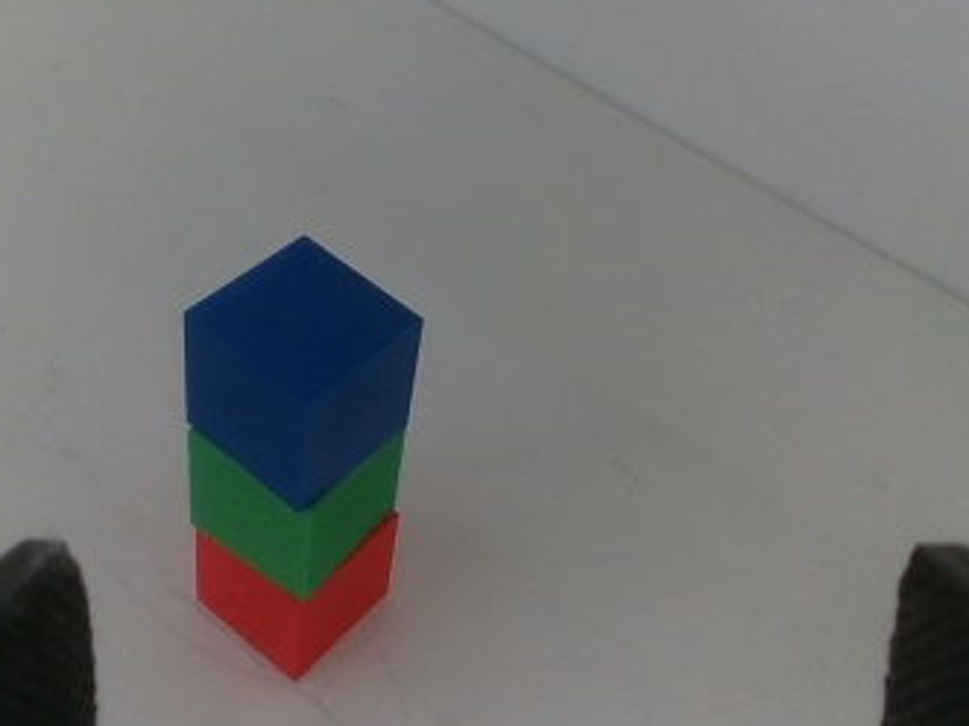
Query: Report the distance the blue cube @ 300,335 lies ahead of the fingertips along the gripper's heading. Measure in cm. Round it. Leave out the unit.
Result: 25
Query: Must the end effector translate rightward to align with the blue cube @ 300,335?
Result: No.
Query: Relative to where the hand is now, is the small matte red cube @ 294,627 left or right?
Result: left
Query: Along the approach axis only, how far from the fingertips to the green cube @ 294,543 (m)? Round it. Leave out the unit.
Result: 0.26
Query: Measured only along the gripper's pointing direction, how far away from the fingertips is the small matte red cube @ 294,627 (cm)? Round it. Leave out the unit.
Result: 28
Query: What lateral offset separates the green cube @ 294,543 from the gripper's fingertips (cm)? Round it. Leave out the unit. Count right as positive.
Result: -5
